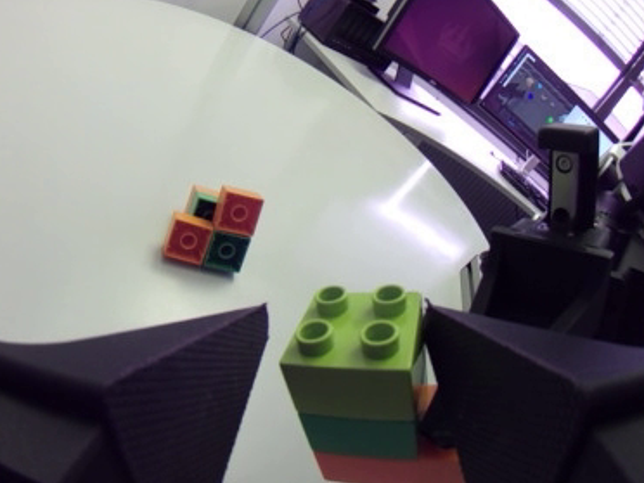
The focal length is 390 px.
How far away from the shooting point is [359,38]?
1.34 m

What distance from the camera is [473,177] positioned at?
1.41 m

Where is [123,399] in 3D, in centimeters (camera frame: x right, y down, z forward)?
(-3.1, 2.5, 5.3)

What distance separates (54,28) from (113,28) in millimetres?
117

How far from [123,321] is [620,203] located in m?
0.32

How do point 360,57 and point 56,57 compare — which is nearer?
point 56,57

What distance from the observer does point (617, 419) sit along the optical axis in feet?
0.14

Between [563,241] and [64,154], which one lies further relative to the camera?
[64,154]

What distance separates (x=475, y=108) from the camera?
6.654 ft

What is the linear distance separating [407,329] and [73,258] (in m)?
0.24

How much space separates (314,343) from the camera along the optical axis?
0.290ft

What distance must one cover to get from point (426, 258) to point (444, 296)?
0.07 metres

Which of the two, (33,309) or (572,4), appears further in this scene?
(572,4)

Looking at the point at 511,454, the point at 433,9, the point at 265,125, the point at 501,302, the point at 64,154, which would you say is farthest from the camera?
the point at 433,9

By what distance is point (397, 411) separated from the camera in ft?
0.29

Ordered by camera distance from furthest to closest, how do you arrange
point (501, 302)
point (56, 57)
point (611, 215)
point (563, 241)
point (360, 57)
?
point (360, 57) > point (56, 57) > point (611, 215) > point (501, 302) > point (563, 241)

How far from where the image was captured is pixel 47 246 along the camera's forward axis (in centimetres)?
22.9

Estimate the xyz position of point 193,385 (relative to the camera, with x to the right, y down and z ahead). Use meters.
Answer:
(-0.028, 0.031, 0.077)

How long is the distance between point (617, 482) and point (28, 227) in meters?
0.32

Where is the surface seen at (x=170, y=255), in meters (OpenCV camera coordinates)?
(-0.115, 0.012, 0.285)

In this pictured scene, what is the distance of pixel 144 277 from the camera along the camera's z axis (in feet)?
0.87

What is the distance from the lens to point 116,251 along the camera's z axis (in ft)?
0.87

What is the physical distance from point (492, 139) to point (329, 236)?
1.94 m
